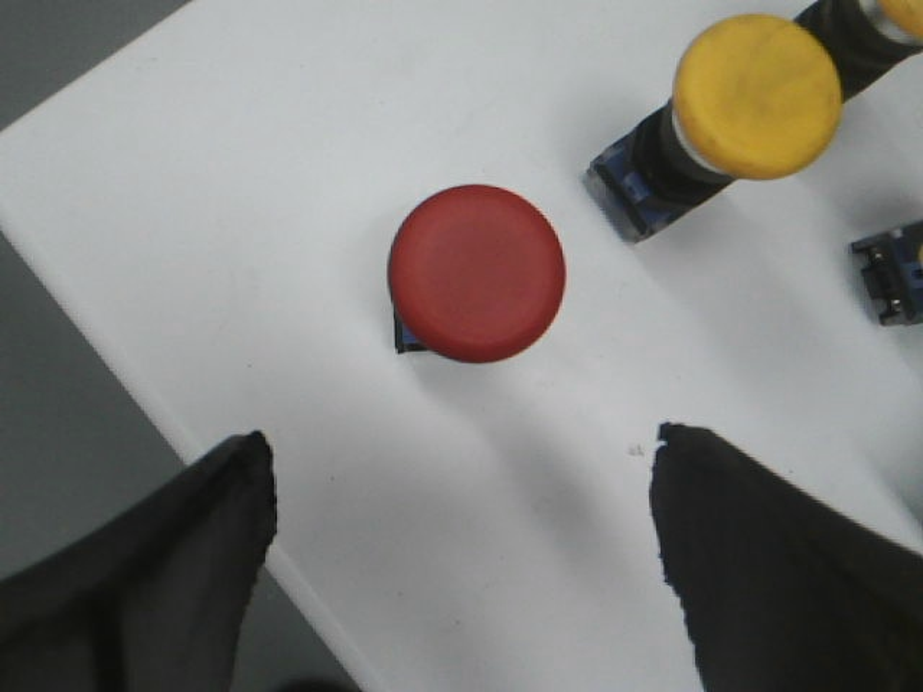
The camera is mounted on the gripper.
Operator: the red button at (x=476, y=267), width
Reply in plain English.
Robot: Looks like 3.7 cm.
